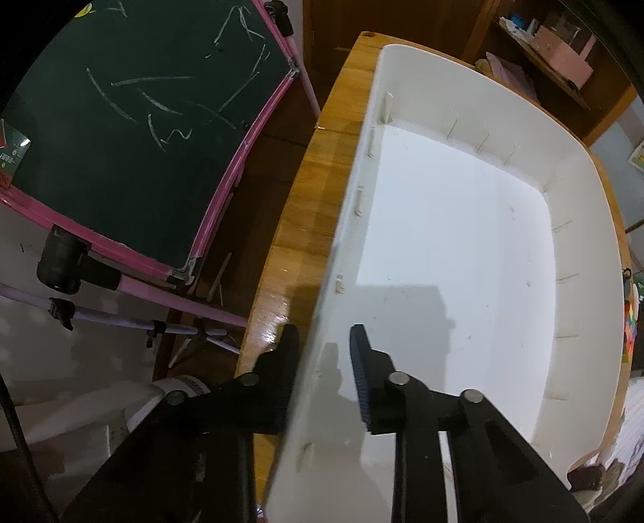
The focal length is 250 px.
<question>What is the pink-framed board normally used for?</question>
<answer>It is used for writing and drawing on with chalk.</answer>
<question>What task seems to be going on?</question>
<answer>The open gripper is poised over the empty white bin, but the exact task isn't clear.</answer>
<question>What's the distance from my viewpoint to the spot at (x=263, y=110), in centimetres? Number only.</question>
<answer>37</answer>
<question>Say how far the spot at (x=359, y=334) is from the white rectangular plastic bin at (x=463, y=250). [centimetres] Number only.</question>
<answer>13</answer>
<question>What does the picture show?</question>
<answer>A black two-fingered gripper is held over an empty white plastic bin on a wooden surface, beside a pink-framed board with chalk-like marks.</answer>
